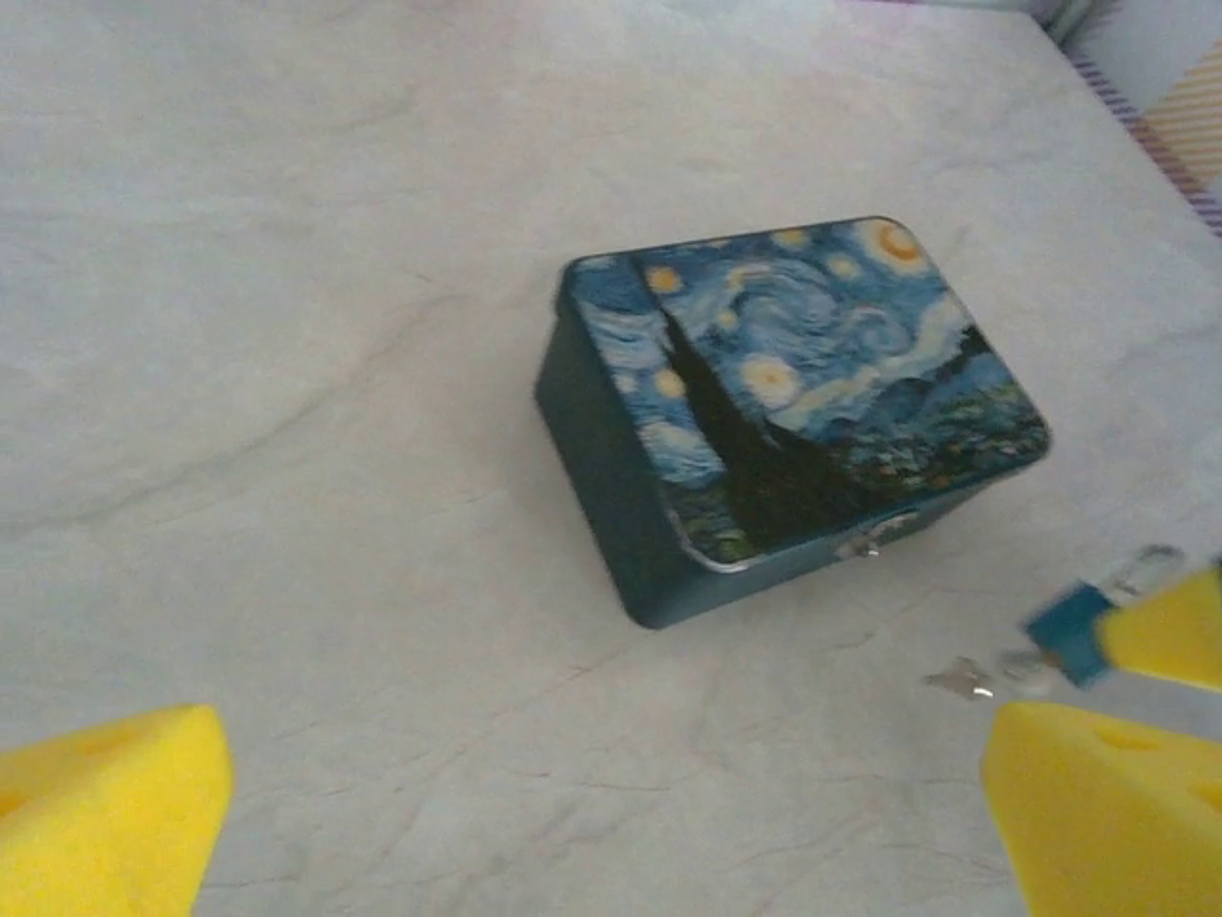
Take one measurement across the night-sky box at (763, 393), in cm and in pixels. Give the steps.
Actual span ~ 18.4 cm
Opposite edges: (561, 463), (972, 321)
Span in pixels = sqrt((972 - 561)**2 + (463 - 321)**2) = 435 px
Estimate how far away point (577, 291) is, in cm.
27.0
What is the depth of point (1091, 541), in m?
0.376
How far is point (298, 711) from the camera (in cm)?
25.0
